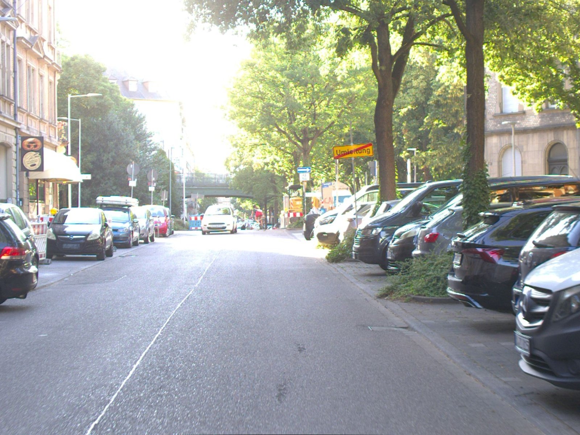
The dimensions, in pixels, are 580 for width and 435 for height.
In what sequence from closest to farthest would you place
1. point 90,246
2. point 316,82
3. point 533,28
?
point 533,28 → point 90,246 → point 316,82

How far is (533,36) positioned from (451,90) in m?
47.0

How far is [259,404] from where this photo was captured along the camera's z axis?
9.37 m

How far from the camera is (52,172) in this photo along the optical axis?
52.0 m

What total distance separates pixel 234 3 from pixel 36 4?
24110 millimetres

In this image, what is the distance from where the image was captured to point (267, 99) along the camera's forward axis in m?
71.4

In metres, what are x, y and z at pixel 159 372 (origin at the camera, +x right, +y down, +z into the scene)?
(-1.16, 1.37, 11.06)

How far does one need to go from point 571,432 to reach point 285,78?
62385mm

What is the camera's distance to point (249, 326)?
15212mm

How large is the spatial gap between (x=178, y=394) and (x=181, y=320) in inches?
232

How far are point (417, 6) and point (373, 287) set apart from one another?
925cm

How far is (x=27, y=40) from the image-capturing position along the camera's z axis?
1945 inches

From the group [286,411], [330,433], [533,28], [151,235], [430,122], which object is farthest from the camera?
[430,122]

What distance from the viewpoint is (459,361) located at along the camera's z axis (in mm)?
12004

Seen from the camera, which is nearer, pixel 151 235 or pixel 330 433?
pixel 330 433

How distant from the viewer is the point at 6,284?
17.5 meters

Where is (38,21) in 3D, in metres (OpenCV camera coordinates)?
(-10.73, -8.31, 52.88)

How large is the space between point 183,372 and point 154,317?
5.16 meters

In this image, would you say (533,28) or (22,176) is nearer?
(533,28)

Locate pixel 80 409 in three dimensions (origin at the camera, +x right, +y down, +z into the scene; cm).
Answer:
(-154, 139, 909)

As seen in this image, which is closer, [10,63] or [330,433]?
[330,433]

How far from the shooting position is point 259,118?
71.8 meters

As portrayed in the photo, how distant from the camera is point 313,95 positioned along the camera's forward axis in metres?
77.4
